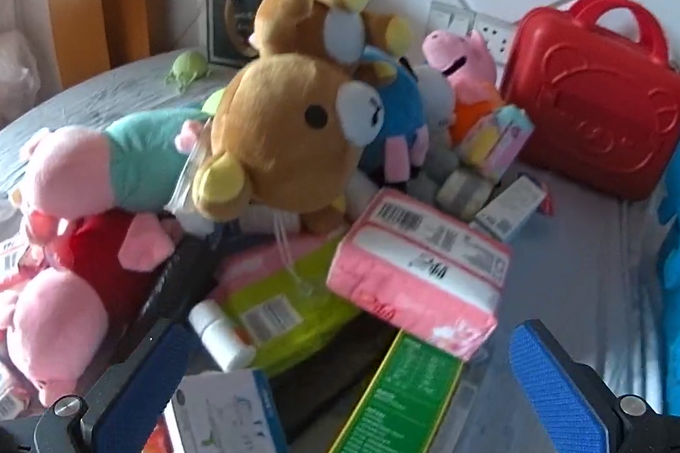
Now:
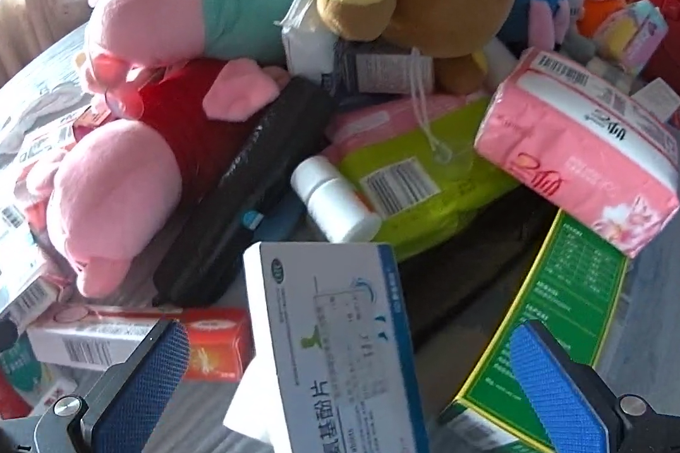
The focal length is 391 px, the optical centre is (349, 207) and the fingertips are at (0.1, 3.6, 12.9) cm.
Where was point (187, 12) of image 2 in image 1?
[99, 181]
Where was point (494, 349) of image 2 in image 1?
[341, 440]
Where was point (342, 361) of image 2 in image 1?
out of view
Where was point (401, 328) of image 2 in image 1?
[275, 427]
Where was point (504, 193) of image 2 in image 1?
[357, 315]
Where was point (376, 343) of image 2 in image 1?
[255, 439]
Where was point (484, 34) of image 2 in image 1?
[330, 195]
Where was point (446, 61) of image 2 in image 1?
[305, 213]
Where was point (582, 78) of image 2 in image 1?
[416, 221]
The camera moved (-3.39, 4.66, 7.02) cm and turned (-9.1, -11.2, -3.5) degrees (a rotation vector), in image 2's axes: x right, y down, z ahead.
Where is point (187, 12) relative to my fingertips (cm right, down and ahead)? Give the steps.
In image 1: (99, 181)
Lens distortion: too large to triangulate
Estimated depth: about 19.4 cm
Right of the camera: about -9.5 cm
Down from the camera: about -11.5 cm
Offset = (right, down, depth) - fingertips = (-9.5, -11.5, 19.4) - (0.1, 3.6, 12.9) = (-9.6, -15.1, 6.5) cm
Between the fingers? no
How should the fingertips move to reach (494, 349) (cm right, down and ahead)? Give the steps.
In image 1: (341, 440)
Lens distortion: too large to triangulate
Estimated depth: about 15.5 cm
Right of the camera: about 6.4 cm
Down from the camera: about 6.2 cm
Offset = (right, down, depth) - fingertips = (6.4, 6.2, 15.5) - (0.1, 3.6, 12.9) = (6.3, 2.6, 2.6) cm
Between the fingers? no
